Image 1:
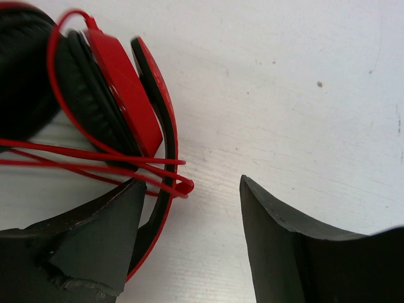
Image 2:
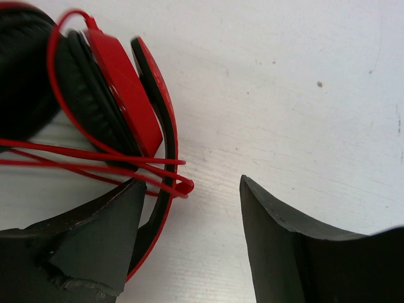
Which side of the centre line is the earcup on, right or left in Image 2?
left

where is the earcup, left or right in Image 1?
left

